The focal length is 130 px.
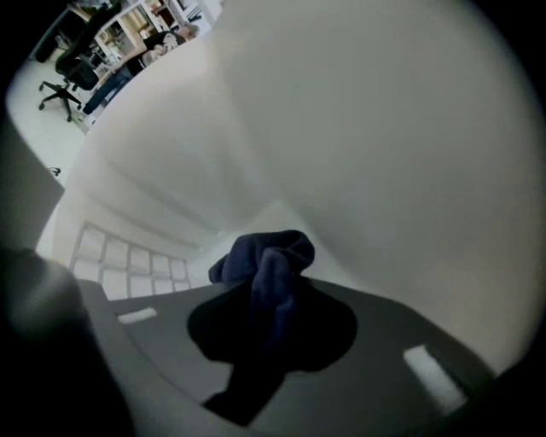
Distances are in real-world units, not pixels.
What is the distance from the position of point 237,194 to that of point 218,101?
9.7 centimetres

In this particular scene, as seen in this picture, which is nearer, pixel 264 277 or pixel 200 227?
pixel 264 277

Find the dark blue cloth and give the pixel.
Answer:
(264, 253)

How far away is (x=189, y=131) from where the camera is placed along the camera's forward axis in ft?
0.267

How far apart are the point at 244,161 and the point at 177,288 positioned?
0.226m

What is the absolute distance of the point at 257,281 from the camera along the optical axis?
0.272ft

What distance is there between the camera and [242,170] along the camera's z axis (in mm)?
131

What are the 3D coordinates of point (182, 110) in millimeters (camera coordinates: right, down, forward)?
(-68, -77, 68)

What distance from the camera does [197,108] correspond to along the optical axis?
7.3 cm

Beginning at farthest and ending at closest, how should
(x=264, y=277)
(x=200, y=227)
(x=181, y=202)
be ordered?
(x=200, y=227)
(x=181, y=202)
(x=264, y=277)

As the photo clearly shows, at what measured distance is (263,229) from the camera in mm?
178

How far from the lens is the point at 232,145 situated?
10.7cm

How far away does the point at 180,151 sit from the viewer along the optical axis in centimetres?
8.7

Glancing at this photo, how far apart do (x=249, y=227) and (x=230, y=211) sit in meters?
0.037

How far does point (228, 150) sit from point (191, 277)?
0.634ft

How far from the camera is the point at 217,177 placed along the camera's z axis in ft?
0.402

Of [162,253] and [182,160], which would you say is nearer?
[182,160]

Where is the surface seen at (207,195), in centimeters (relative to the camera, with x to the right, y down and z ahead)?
(-7.2, -1.9, 12.9)
